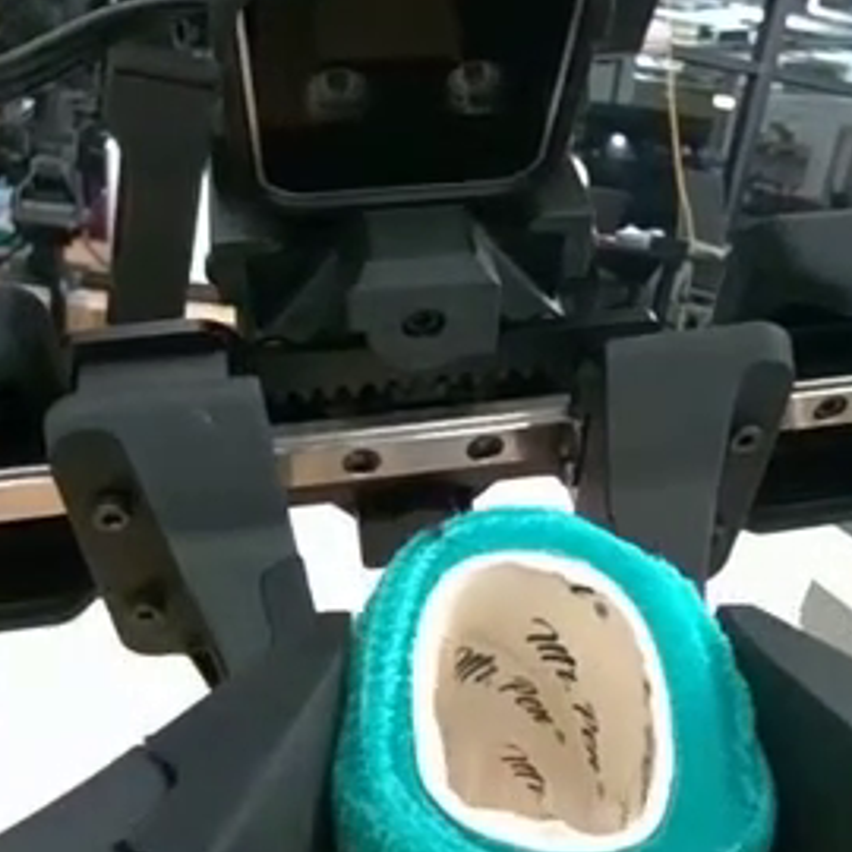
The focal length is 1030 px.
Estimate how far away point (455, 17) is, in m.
0.131
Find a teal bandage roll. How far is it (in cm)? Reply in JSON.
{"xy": [550, 784], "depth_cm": 10.9}
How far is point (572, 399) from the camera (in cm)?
16.4
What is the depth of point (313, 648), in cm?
9.4
